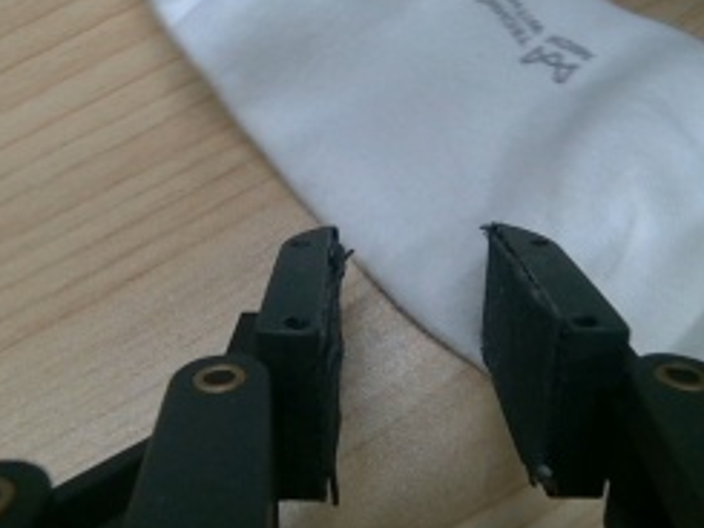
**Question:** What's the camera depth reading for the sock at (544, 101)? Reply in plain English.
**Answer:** From where the picture was taken, the sock at (544, 101) is about 128mm away.

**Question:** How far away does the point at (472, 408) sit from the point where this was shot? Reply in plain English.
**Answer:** In camera coordinates, the point at (472, 408) has a depth of 109mm.

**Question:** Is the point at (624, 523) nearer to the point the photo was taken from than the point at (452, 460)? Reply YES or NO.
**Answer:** YES

